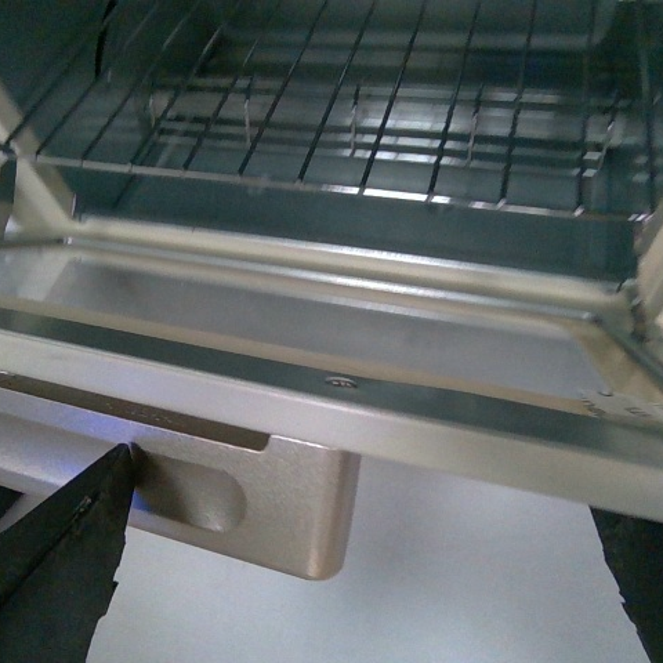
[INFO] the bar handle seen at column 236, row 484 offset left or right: Left 2.0 cm
